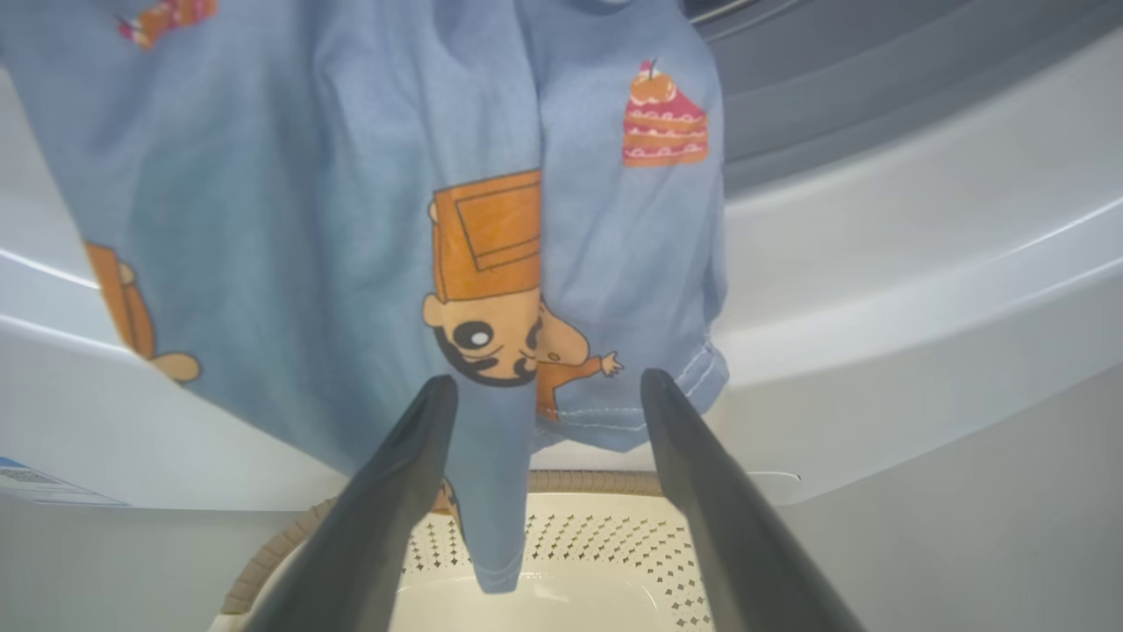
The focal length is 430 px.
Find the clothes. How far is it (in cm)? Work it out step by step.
Location: (351, 220)
Opposite edges: (104, 297), (725, 297)
Apparent size = 725 − 104 = 621 px
True size ≈ 13.9 cm
Distance = focal length × true size ÷ apparent size = 430 × 13.9 ÷ 621 = 9.6 cm
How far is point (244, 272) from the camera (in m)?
0.08
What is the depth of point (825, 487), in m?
0.32
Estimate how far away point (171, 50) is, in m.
0.07
